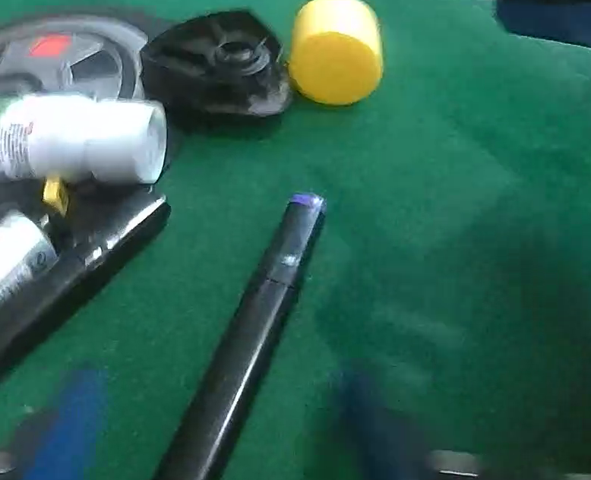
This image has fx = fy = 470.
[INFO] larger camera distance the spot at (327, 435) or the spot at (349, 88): the spot at (349, 88)
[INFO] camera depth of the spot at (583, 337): 14.2cm
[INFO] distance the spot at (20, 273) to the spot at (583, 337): 19.0cm
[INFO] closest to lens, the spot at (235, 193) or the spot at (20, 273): the spot at (20, 273)
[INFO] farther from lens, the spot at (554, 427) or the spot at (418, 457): the spot at (554, 427)
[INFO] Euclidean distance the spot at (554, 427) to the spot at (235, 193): 13.8cm
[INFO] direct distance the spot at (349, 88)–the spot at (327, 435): 13.8cm
